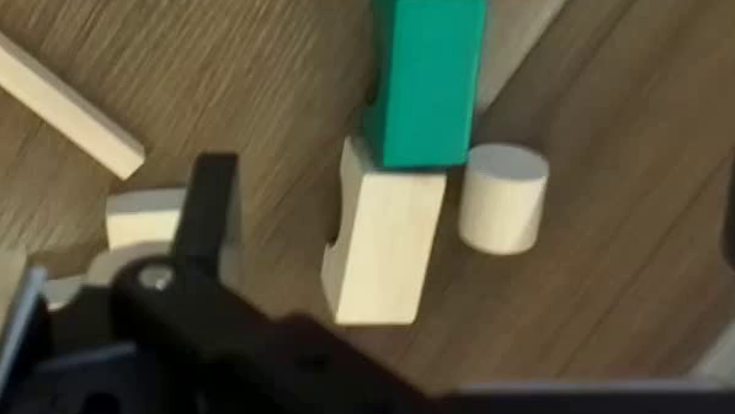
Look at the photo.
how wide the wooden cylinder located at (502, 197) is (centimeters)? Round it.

3 centimeters.

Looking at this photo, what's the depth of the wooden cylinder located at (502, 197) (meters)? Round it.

0.32 meters.

